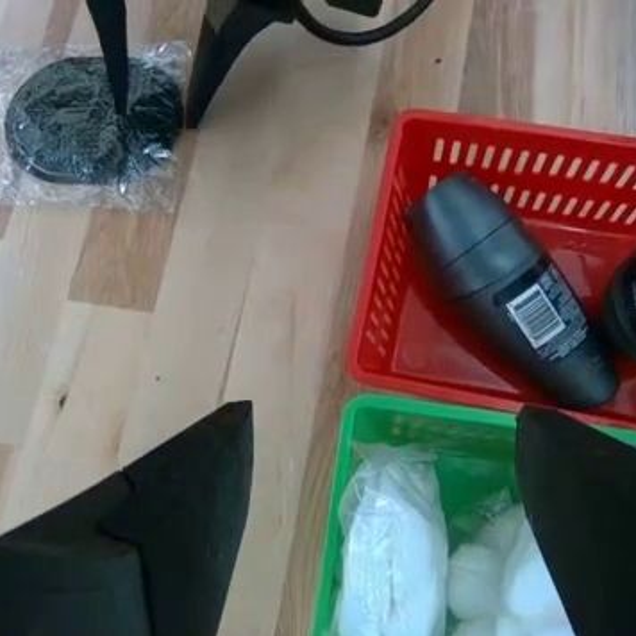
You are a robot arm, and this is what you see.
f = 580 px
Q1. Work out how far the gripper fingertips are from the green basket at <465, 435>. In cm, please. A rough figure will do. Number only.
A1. 12

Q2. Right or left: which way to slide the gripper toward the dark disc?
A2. left

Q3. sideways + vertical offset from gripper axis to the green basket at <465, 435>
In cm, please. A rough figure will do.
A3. right 4, then down 6

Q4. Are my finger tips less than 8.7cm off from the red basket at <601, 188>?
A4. no

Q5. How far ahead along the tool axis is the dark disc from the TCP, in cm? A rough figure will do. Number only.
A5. 22

